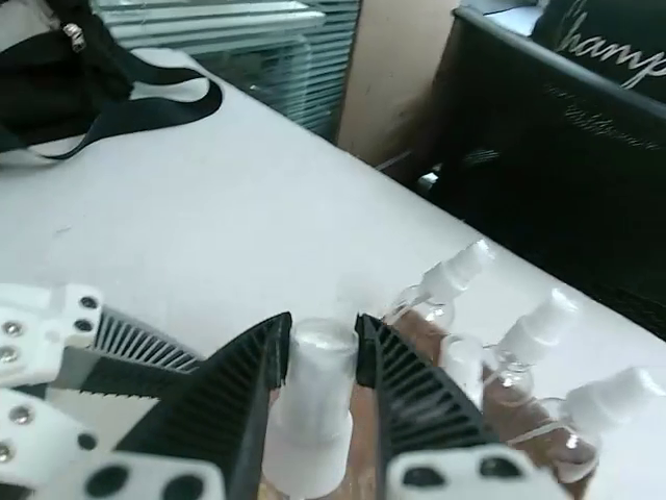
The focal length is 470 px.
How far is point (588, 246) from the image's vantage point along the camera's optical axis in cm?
65.8

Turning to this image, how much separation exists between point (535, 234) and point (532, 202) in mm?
52

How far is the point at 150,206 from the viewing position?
478 mm

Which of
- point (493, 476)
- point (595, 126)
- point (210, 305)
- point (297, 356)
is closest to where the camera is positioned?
point (493, 476)

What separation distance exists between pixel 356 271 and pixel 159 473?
407mm

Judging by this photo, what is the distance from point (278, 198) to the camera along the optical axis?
542 millimetres

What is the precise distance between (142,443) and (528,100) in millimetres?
616

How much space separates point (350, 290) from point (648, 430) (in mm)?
290

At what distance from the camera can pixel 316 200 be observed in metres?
0.556

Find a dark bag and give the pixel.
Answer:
(95, 73)

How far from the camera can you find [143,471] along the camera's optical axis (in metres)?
0.074

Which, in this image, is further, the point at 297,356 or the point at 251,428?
the point at 297,356

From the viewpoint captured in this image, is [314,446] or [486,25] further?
[486,25]

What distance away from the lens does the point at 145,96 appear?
0.619 m

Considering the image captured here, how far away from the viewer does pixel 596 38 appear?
65.2 centimetres

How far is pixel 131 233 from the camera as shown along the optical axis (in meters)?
0.444

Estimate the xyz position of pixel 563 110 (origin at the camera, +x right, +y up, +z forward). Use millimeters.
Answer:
(266, 168, 567)

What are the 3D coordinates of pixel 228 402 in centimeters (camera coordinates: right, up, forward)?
(-2.3, -3.1, 9.6)
